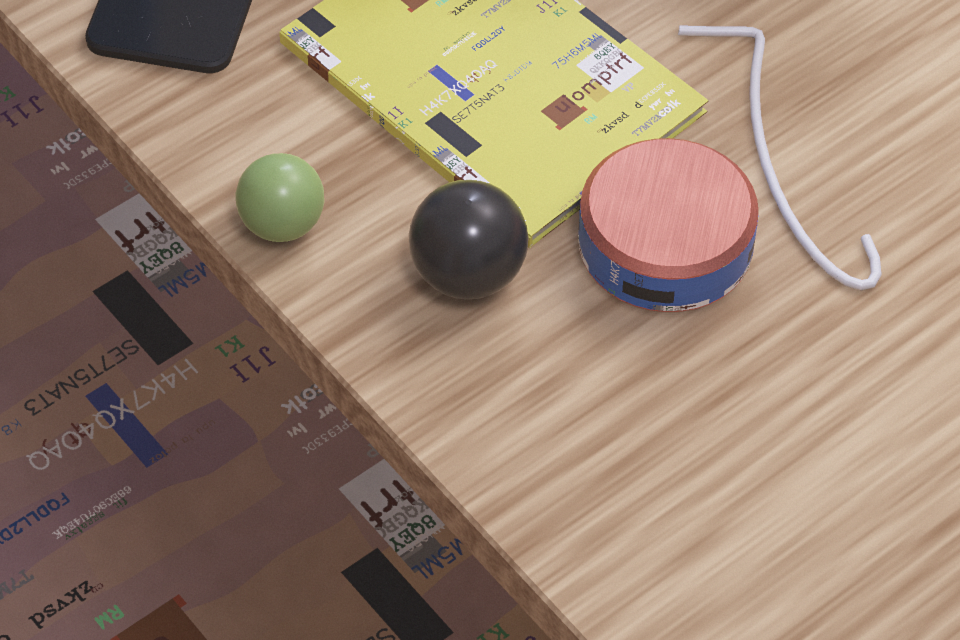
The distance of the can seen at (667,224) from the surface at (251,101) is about 0.8 ft.
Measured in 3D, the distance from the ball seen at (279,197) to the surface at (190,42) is 0.5 ft.
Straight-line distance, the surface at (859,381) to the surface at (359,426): 0.8 ft.
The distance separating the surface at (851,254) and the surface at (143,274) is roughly 3.3 ft.
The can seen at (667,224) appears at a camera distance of 4.1 ft.
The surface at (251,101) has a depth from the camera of 4.4 ft.
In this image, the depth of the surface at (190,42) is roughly 4.4 ft.
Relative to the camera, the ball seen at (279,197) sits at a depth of 4.1 ft.
